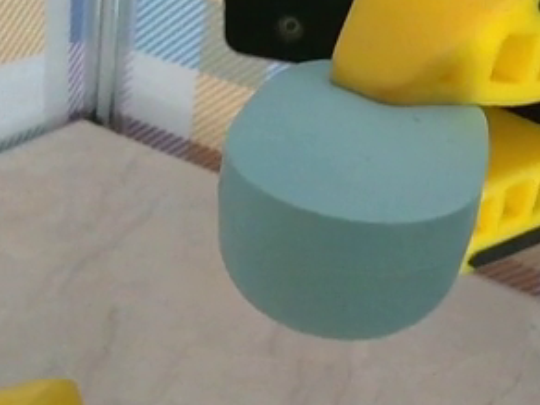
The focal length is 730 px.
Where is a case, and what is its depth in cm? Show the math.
Pixel: (350, 198)
Edges: (220, 168), (468, 243)
Size in pixels = sqrt((468 - 220)^2 + (243 - 168)^2) = 259 px
True size ≈ 3.7 cm
Depth = focal length * true size / size in pixels = 730 * 3.7 / 259 = 10.4 cm
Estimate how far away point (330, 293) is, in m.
0.100
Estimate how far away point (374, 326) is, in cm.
10.5
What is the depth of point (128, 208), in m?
0.688
